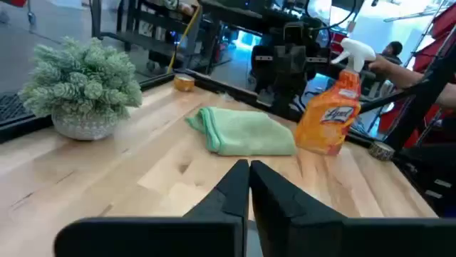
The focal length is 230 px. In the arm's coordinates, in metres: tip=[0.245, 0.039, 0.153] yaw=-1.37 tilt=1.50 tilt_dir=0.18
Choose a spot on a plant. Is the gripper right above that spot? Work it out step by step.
Plant: pixel (83, 85)
Where the gripper would land: below the picture
Offset right in the picture ~ -0.189 m
Offset up in the picture ~ 0.196 m
Picture right, in the arm's axes = (cos(yaw), sin(yaw)) = (cos(-1.37), sin(-1.37)) = (0.199, -0.980)
Picture up, in the arm's axes = (-sin(yaw), cos(yaw)) = (0.980, 0.199)
Move = offset right * picture right + offset up * picture up = -0.189 * (0.199, -0.980) + 0.196 * (0.980, 0.199) = (0.154, 0.224) m
New position = tip + move = (0.245, 0.039) + (0.154, 0.224) = (0.399, 0.263) m
Length of the move = sqrt(0.154**2 + 0.224**2) = 0.272 m
Lined up (within 0.02 m)? 0.272 >= 0.02, so no
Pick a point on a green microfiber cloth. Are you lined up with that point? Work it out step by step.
Green microfiber cloth: pixel (243, 133)
Where the gripper would land: below the picture
Offset right in the picture ~ 0.052 m
Offset up in the picture ~ 0.337 m
Picture right, in the arm's axes = (cos(yaw), sin(yaw)) = (cos(-1.37), sin(-1.37)) = (0.199, -0.980)
Picture up, in the arm's axes = (-sin(yaw), cos(yaw)) = (0.980, 0.199)
Move = offset right * picture right + offset up * picture up = 0.052 * (0.199, -0.980) + 0.337 * (0.980, 0.199) = (0.341, 0.016) m
New position = tip + move = (0.245, 0.039) + (0.341, 0.016) = (0.586, 0.055) m
Length of the move = sqrt(0.341**2 + 0.016**2) = 0.341 m
Lined up (within 0.02 m)? 0.341 >= 0.02, so no
